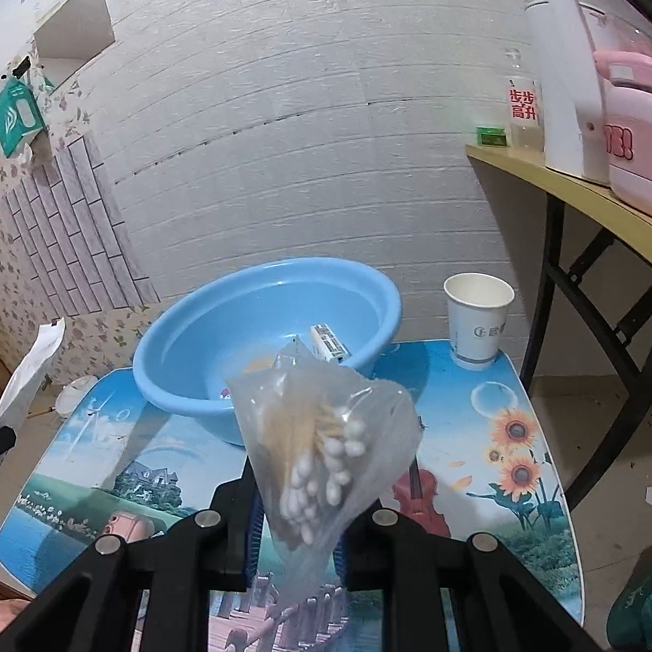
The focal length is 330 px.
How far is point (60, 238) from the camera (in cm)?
88.2
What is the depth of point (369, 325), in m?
0.320
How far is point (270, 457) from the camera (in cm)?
8.2
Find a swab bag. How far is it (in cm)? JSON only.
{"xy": [325, 445], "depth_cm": 7.7}
